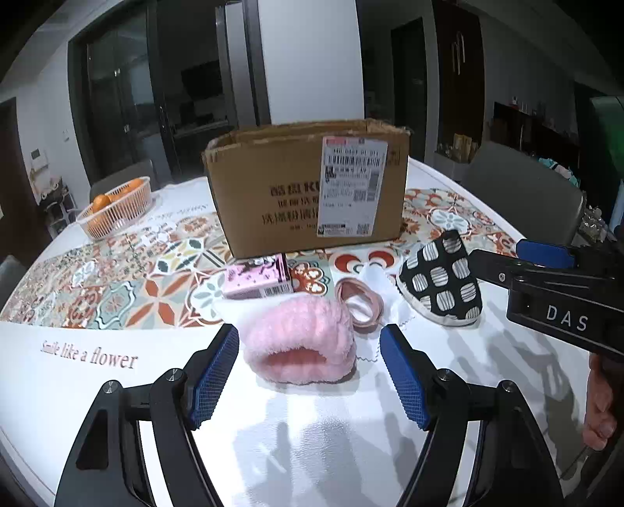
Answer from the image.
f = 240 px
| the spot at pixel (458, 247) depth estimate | 182 mm |
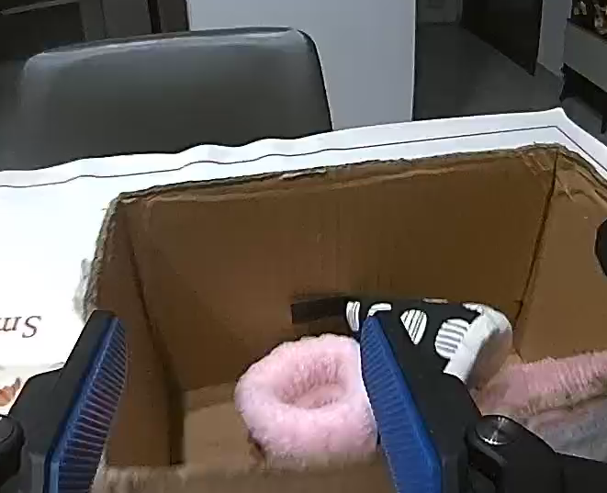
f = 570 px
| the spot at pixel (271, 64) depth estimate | 608 mm |
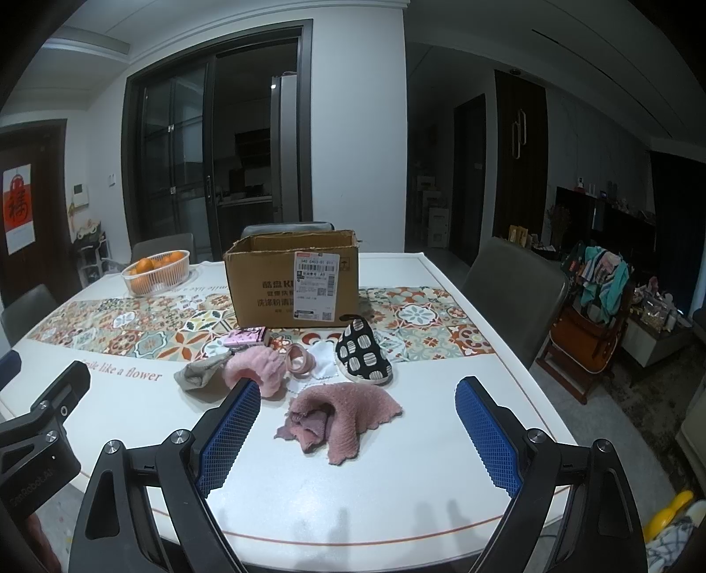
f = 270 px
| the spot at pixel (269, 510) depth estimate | 194 mm |
